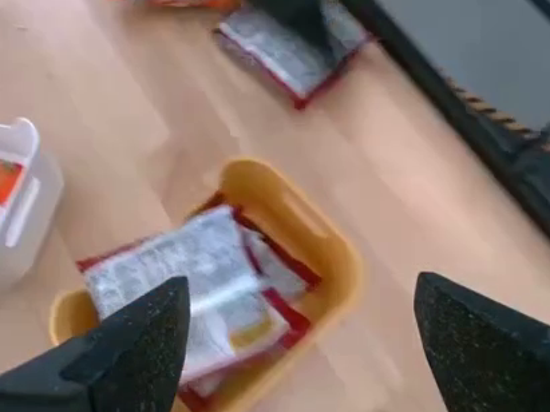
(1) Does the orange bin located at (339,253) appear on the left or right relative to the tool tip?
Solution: right
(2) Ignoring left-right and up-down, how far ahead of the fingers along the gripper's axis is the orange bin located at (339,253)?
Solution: 21.0 cm
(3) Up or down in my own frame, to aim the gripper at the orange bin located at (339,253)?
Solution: down
